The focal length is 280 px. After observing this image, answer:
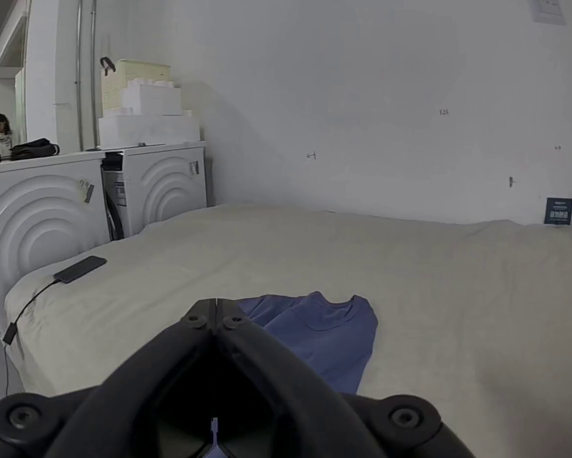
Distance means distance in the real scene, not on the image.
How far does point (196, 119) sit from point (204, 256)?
1000mm

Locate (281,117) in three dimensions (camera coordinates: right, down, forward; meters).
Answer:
(-0.008, -0.569, 1.369)

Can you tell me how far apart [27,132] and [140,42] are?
133.8cm

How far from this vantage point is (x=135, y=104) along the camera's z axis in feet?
3.497

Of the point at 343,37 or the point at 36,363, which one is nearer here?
the point at 36,363

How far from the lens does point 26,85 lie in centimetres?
142.3

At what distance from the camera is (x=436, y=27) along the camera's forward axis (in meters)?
0.931

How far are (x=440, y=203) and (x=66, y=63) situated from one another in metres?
2.380

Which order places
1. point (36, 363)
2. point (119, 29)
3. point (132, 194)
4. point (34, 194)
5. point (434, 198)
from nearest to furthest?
1. point (36, 363)
2. point (34, 194)
3. point (132, 194)
4. point (434, 198)
5. point (119, 29)

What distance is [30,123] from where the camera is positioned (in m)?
1.498

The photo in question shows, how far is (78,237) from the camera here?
84.4 centimetres

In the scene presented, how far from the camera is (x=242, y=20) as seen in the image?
125.4 cm

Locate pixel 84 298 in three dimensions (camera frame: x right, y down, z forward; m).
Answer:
(-0.466, 0.190, 0.542)

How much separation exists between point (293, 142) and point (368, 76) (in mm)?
500

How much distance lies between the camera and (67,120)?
4.417 ft

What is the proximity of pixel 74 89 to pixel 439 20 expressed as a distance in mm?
2213

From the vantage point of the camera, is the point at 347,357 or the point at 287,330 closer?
the point at 347,357

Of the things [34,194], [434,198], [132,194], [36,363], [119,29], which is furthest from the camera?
[119,29]

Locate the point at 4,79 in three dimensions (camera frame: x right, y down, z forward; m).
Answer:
(-4.402, -2.268, 2.327)

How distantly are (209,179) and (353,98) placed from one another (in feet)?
3.246

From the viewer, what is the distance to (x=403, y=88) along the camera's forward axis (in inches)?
43.05

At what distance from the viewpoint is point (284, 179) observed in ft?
4.828

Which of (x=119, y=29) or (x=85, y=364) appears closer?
(x=85, y=364)
